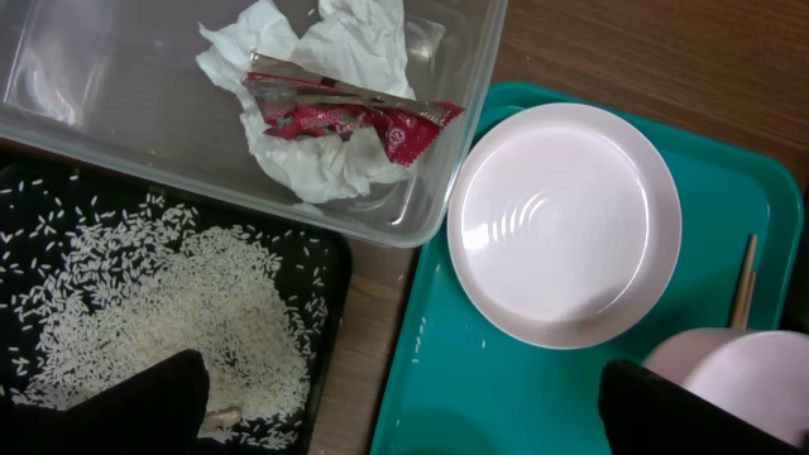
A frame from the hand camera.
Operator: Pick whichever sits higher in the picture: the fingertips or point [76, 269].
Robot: point [76, 269]
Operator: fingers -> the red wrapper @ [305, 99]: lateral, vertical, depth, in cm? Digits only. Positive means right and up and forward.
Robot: (-5.8, 3.5, 17.6)
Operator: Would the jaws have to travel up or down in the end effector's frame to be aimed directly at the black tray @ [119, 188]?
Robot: down
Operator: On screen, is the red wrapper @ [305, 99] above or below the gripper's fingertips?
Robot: above
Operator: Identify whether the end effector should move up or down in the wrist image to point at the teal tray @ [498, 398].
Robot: down
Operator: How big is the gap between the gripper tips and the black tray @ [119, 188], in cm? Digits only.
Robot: 29.4
